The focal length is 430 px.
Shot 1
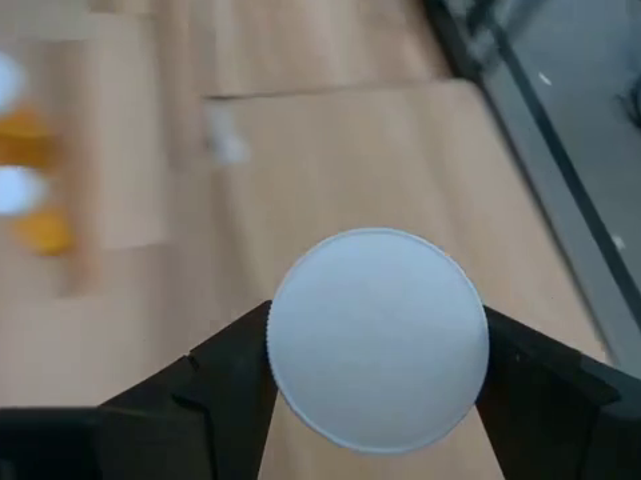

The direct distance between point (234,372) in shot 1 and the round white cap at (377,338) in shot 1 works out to 31 millimetres.
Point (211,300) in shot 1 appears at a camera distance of 269 millimetres.
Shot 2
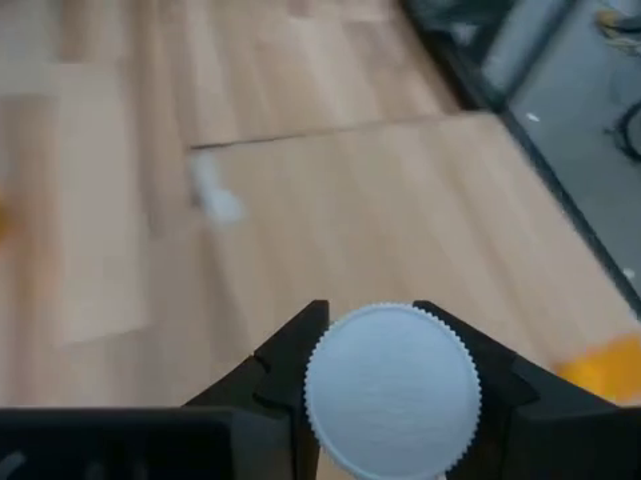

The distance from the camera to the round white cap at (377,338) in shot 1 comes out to 88 millimetres.
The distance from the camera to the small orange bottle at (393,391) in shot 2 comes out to 64 millimetres.
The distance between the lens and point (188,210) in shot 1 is 291 millimetres.
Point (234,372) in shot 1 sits 70 millimetres from the camera.
